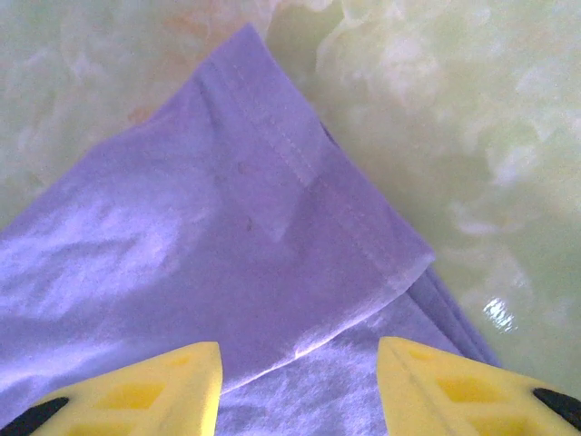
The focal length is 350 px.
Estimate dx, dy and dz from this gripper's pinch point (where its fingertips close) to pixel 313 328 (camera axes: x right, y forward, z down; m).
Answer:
(0.007, 0.051, 0.008)

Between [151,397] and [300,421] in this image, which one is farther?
[300,421]

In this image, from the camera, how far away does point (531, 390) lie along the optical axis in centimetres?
6.3

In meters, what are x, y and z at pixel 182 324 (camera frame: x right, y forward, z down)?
(-0.049, 0.154, 0.046)

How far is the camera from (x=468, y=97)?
14.9cm

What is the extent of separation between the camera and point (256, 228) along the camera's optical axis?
5.94 inches

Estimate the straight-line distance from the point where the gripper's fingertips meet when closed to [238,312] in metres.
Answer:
0.06

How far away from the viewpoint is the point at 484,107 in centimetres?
14.8

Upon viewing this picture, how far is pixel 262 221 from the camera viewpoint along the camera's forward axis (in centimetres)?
15.0

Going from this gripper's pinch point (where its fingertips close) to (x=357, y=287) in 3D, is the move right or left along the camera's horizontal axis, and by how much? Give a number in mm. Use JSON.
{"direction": "right", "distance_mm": 24}

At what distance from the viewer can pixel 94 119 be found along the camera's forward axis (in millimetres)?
171

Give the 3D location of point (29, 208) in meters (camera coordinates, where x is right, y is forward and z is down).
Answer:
(-0.118, 0.157, -0.005)

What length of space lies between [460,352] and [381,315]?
0.114ft

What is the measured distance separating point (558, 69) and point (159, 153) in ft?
0.56

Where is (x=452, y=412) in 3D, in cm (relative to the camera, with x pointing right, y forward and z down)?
(2.6, 5.8, 3.2)

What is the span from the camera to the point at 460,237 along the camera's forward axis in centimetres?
14.9

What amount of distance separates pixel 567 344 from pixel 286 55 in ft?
0.56

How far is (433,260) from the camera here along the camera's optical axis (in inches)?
5.60

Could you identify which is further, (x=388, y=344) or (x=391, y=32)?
(x=391, y=32)

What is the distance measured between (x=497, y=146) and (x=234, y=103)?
11.3 centimetres

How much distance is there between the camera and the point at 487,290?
148 millimetres

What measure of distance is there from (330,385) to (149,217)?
0.11m

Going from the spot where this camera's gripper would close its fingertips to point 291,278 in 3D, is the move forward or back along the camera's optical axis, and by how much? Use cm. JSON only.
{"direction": "forward", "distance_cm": 5.3}

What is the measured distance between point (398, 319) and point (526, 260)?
59 millimetres

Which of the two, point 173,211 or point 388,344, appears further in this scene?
point 173,211
